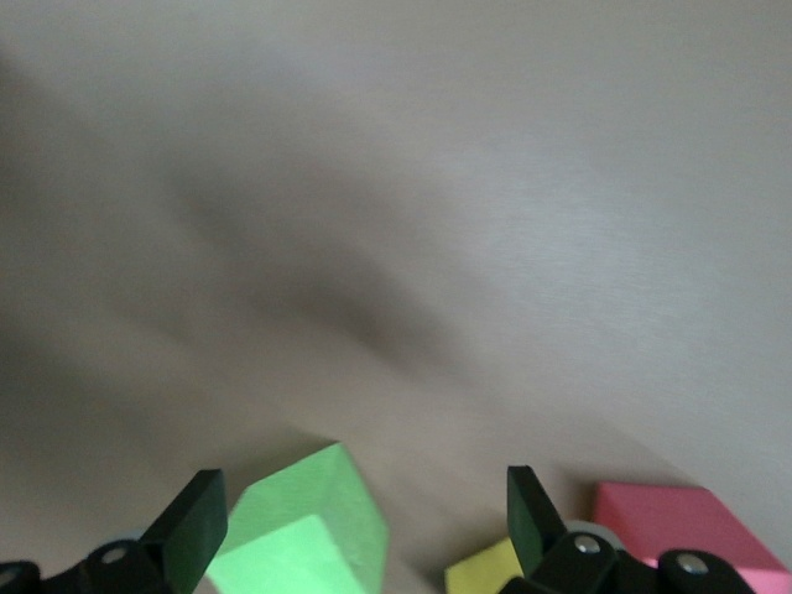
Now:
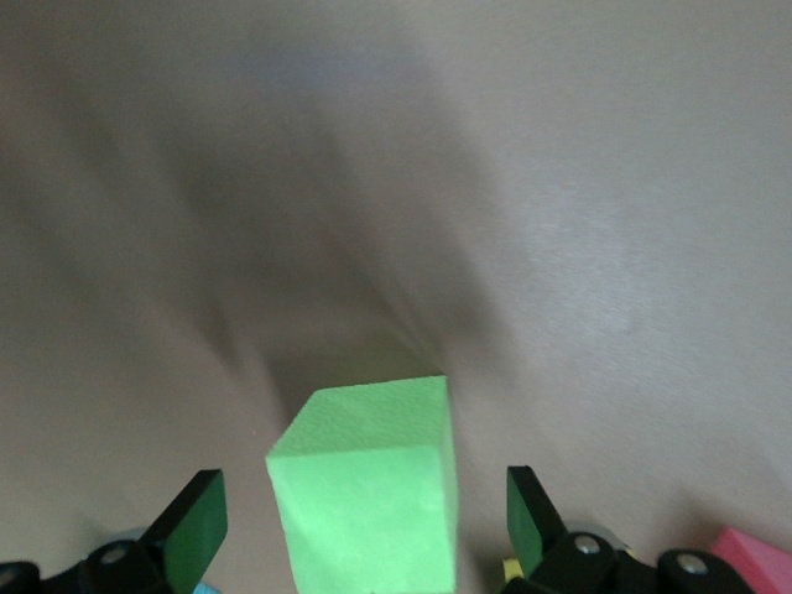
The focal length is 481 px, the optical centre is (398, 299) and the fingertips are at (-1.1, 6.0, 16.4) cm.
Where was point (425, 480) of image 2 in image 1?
[319, 541]
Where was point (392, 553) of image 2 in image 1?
out of view
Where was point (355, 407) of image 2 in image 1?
[271, 495]
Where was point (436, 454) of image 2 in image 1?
[319, 519]
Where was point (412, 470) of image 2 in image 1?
[307, 537]
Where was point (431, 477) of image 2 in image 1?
[322, 537]
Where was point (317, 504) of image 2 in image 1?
[250, 584]
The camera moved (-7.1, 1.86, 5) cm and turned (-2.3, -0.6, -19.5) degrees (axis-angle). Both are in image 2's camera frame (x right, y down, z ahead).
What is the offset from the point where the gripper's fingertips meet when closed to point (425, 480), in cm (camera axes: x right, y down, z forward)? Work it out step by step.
Same point in image 1: (319, 541)
Lens distortion: small
With the camera's turn undone = (319, 541) rotated by (2.3, 0.6, 19.5) degrees = (254, 479)
Disparity in x = 254 − 425 = -171 px
Pixels from centre = 254 − 398 = -144 px
Depth = (focal length × move right − pixels from centre × move ahead) / disparity = (481 × (-7.1) − (-144) × 5) / (-171) = (-3415.1 − (-720)) / (-171) = -2695.1 / (-171) = 15.8 cm
Right of the camera = (x − centre x) × depth / focal length = (425 − 398) × 15.8 / 481 = 0.9 cm
Down from the camera = (y − centre y) × depth / focal length = (480 − 299) × 15.8 / 481 = 5.9 cm
From the fingertips = (right, down, depth) − fingertips = (0.9, 5.9, 15.8) − (-1.1, 6.0, 16.4) = (2.0, -0.1, -0.6) cm
Between the fingers? yes
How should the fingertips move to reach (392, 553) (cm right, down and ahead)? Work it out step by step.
Same point in image 1: out of view, so can't triangulate
Depth by eye ≈ 16.2 cm
Right of the camera = (x − centre x) × depth / focal length = (392 − 398) × 16.2 / 481 = -0.2 cm
Down from the camera = (y − centre y) × depth / focal length = (553 − 299) × 16.2 / 481 = 8.6 cm
From the fingertips = (right, down, depth) − fingertips = (-0.2, 8.6, 16.2) − (-1.1, 6.0, 16.4) = (0.9, 2.6, -0.2) cm
Between the fingers? no
